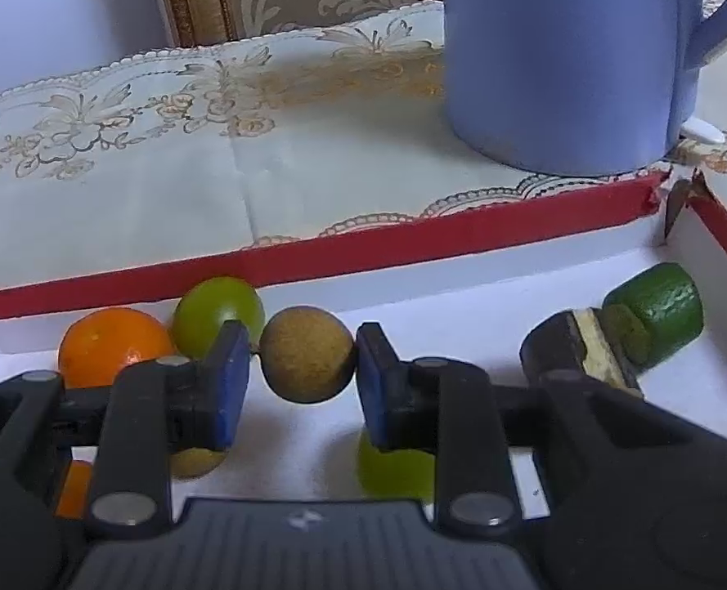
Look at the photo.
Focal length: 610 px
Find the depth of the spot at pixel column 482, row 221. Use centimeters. Looks like 23.5 cm.
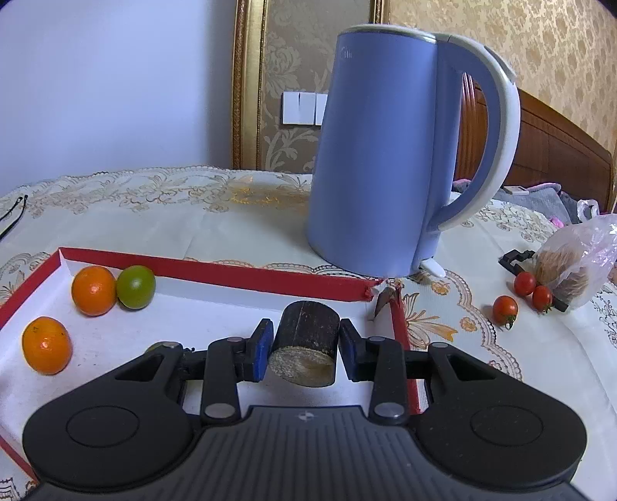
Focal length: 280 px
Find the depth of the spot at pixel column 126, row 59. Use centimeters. Looks like 57.0 cm.
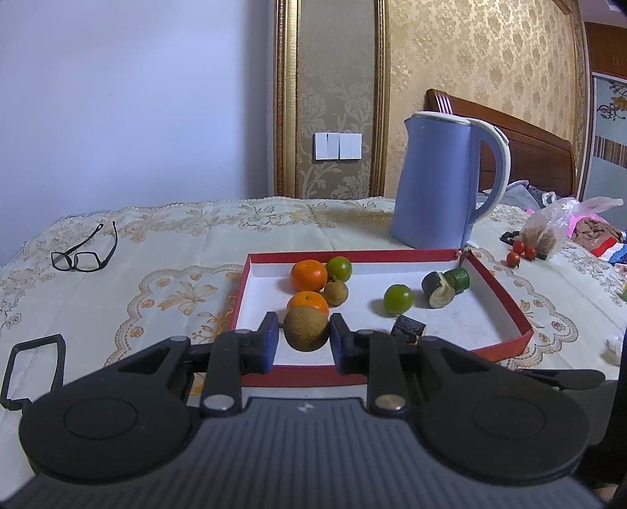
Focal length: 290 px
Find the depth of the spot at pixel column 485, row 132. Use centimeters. Looks like 36.9 cm.
